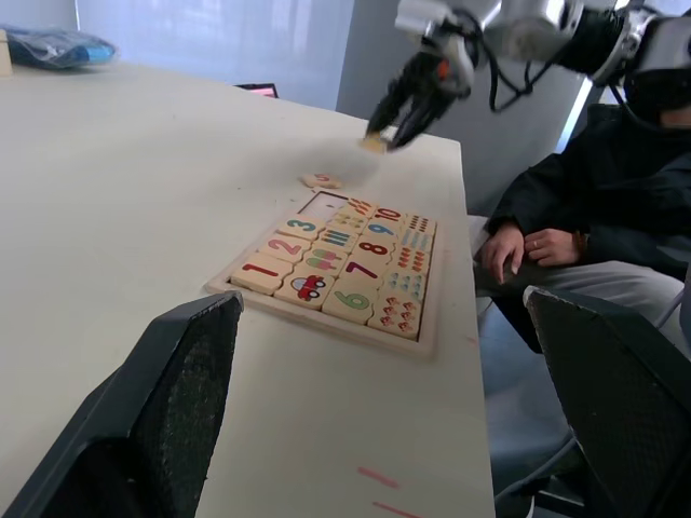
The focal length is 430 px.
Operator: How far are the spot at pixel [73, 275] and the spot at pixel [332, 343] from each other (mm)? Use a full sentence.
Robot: The distance from the spot at pixel [73, 275] to the spot at pixel [332, 343] is 143 millimetres.
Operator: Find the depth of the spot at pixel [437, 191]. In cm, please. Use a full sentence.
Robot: Looking through the camera, the spot at pixel [437, 191] is about 48.2 centimetres away.
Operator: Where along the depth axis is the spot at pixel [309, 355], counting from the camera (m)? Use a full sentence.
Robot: Measured from the camera, the spot at pixel [309, 355] is 0.210 metres away.
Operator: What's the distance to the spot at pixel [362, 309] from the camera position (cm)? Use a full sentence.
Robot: The spot at pixel [362, 309] lies at roughly 24.8 centimetres from the camera.
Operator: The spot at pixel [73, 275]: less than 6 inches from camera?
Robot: no
